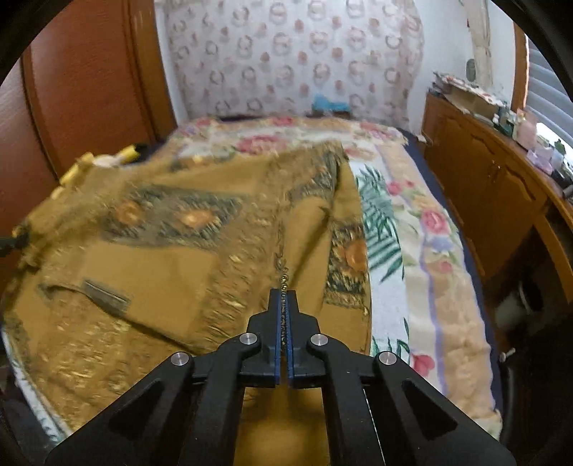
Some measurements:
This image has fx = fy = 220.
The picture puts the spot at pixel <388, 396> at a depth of 4.8 centimetres.
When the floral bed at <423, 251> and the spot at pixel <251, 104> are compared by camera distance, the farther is the spot at pixel <251, 104>.
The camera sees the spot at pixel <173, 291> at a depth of 16.1 centimetres.
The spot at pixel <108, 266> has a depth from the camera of 18.1 centimetres.
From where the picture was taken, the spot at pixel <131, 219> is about 23.2 centimetres away.
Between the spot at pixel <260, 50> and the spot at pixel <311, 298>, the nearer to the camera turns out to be the spot at pixel <311, 298>.
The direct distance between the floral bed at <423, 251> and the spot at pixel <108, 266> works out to 63.7 centimetres.
